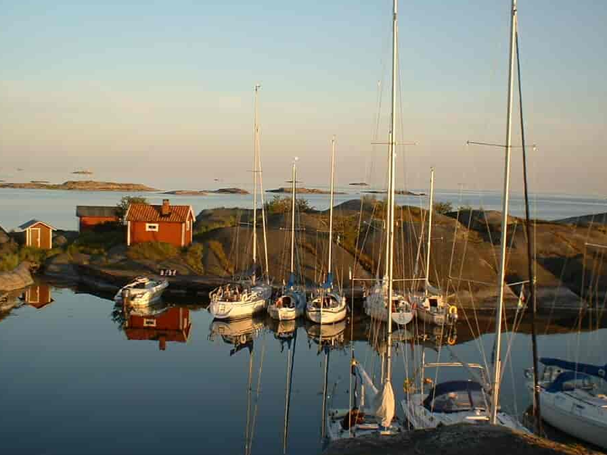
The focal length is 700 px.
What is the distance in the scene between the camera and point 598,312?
3689 centimetres

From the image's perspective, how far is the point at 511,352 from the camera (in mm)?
28397

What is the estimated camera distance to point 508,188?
16.1 m

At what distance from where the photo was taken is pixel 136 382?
23.4 m

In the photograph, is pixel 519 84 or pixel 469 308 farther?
pixel 469 308

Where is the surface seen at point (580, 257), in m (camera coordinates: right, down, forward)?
(18.63, 2.05, 46.65)

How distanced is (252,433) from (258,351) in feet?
32.7

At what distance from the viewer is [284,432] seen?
18859 mm

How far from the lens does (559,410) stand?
1843 cm

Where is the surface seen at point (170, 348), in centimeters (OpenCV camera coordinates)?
(-547, 500, 2890)

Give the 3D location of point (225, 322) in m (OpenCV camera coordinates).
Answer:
(-3.78, 4.57, 33.67)

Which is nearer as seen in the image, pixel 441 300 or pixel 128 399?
pixel 128 399

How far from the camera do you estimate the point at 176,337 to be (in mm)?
30944

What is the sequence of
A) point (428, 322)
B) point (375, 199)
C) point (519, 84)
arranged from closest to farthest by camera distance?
point (519, 84) < point (428, 322) < point (375, 199)

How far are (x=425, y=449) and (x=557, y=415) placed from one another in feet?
29.2

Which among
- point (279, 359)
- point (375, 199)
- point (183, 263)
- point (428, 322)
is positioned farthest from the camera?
point (375, 199)

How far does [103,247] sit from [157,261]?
239 inches

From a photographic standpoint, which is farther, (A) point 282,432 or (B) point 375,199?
(B) point 375,199

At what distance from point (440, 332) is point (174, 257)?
65.6 feet

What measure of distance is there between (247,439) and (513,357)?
13569 millimetres

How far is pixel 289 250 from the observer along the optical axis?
4384 centimetres

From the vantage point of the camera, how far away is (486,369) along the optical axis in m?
19.3

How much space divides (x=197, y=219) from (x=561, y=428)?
45.3 metres
